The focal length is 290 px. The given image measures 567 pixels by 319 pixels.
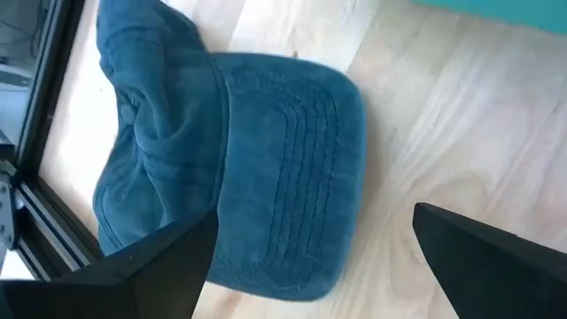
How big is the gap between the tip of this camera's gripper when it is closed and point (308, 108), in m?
0.056

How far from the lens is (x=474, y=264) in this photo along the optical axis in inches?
2.97

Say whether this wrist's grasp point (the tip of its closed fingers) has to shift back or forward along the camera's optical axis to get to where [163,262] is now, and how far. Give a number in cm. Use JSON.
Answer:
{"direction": "back", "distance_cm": 4.0}

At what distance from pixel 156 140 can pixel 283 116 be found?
68 mm

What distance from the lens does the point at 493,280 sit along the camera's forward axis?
7.0 cm

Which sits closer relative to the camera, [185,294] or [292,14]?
[185,294]

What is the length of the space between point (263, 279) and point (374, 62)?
13.7 centimetres

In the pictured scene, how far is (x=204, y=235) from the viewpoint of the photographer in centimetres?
9.3

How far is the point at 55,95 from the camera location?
0.311 m

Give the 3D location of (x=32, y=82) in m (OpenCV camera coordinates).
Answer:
(-0.272, -0.085, 0.305)

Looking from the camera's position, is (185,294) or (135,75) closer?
(185,294)

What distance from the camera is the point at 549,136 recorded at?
122 mm

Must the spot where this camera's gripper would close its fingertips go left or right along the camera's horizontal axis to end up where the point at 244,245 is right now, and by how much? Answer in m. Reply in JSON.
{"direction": "left", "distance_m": 0.032}

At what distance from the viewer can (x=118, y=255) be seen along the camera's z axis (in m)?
0.067

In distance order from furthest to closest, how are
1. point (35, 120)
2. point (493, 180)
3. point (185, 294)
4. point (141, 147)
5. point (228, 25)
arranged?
point (35, 120), point (228, 25), point (141, 147), point (493, 180), point (185, 294)

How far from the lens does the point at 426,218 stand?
0.317 ft

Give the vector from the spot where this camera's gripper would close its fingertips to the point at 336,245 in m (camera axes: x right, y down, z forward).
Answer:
(0.015, 0.022, 0.031)

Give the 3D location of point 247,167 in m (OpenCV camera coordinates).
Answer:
(-0.020, 0.003, 0.148)

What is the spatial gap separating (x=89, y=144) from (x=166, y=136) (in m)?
0.187

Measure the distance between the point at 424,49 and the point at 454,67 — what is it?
0.017 meters

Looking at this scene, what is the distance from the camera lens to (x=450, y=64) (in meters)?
0.139

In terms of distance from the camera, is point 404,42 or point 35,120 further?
point 35,120

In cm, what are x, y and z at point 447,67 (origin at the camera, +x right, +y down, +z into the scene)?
(8.0, -4.6, 14.0)

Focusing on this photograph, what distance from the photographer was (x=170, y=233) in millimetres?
80

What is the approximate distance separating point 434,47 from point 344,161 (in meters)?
0.075

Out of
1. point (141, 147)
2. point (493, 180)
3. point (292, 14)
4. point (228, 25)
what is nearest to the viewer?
point (493, 180)

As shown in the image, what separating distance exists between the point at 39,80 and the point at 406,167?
370 mm
